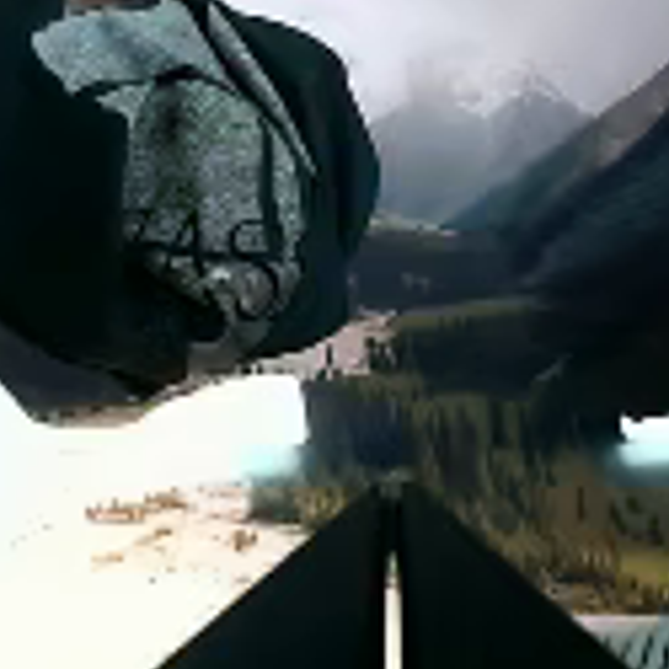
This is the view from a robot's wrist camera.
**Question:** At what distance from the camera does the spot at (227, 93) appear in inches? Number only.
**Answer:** 24.8

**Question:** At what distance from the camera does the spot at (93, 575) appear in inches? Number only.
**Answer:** 24.2

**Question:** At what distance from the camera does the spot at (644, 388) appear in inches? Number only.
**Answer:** 33.0

